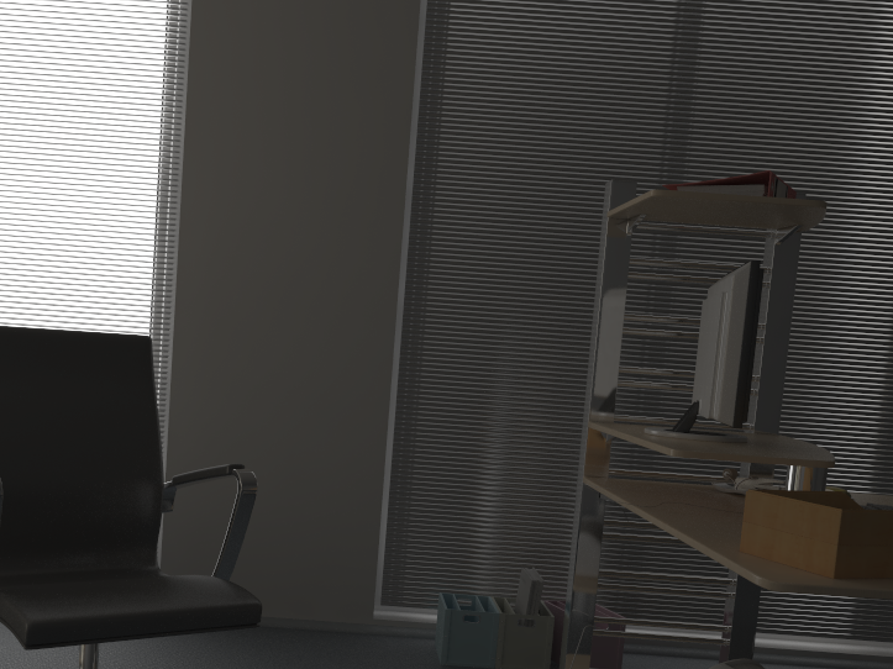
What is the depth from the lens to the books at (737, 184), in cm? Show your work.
Edges: (664, 184), (796, 194)
Actual size across the view ≈ 34.3 cm
Size in the image = √((796 − 664)² + (194 − 184)²) = 132 px
Focal length ≈ 1100 px
Distance = focal length × actual size ÷ size in the image = 1100 × 34.3 ÷ 132 = 285.8 cm
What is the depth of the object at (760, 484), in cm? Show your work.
Edges: (735, 488), (784, 483)
Actual size across the view ≈ 13.6 cm
Size in the image = √((784 − 735)² + (488 − 483)²) = 49 px
Distance = focal length × actual size ÷ size in the image = 1100 × 13.6 ÷ 49 = 305.3 cm
